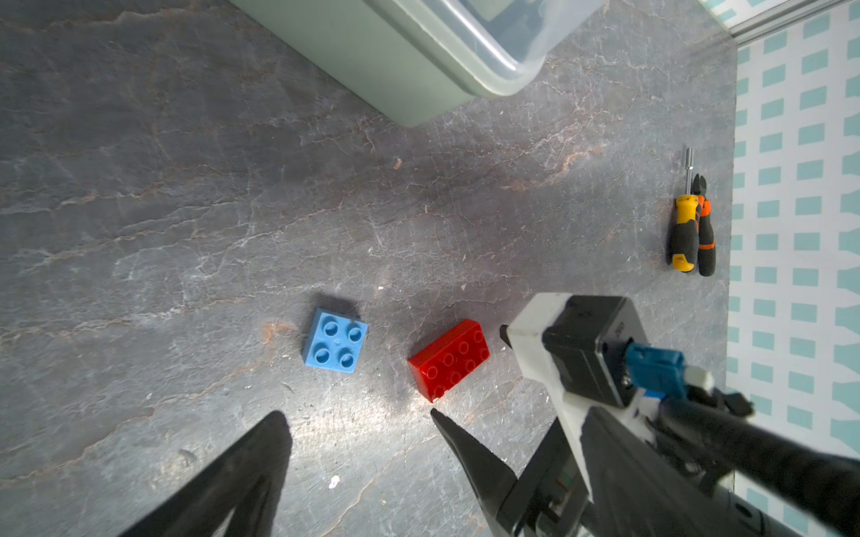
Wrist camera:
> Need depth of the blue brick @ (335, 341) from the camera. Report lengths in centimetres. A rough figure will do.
19 centimetres
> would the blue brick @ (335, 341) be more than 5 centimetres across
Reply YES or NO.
NO
